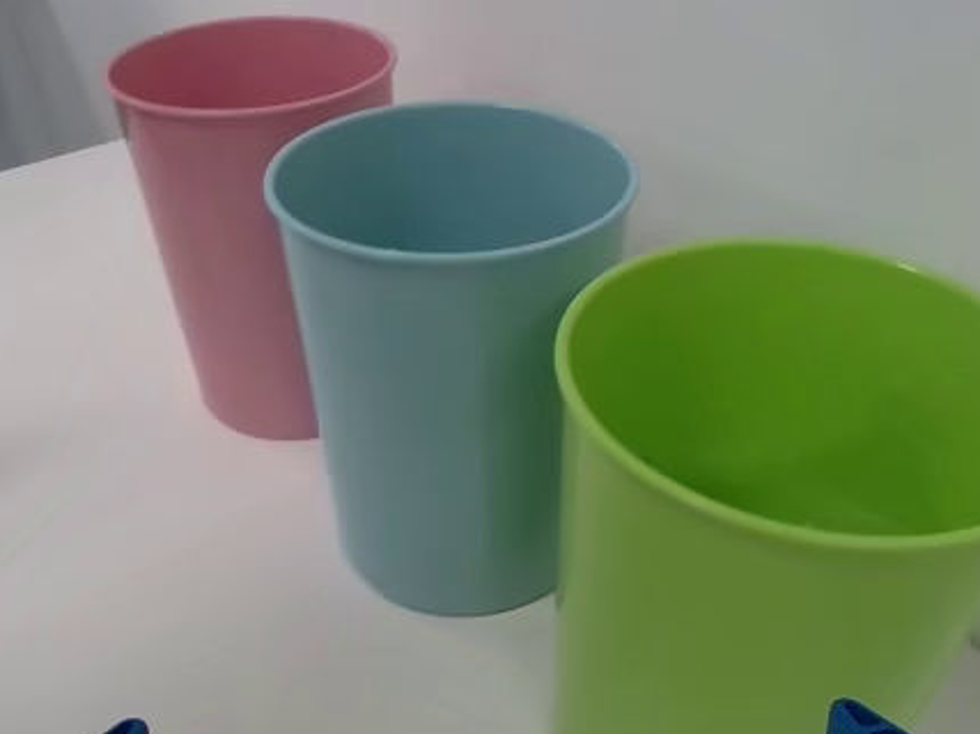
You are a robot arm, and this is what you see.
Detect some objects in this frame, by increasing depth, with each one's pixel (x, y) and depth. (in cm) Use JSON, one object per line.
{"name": "light blue plastic bin", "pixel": [437, 253], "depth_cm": 50.8}
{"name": "pink plastic bin", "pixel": [205, 108], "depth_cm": 58.2}

